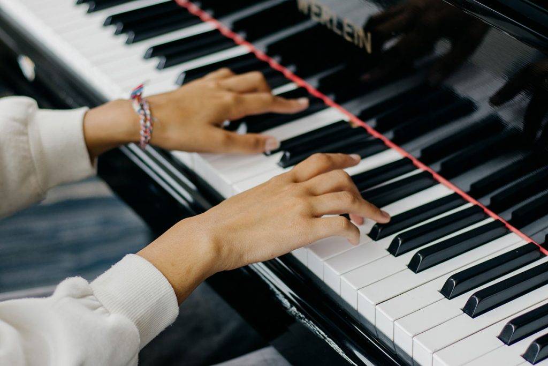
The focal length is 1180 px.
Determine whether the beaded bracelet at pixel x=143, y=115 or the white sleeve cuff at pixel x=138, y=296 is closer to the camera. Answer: the white sleeve cuff
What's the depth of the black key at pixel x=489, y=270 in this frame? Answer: approx. 889 millimetres
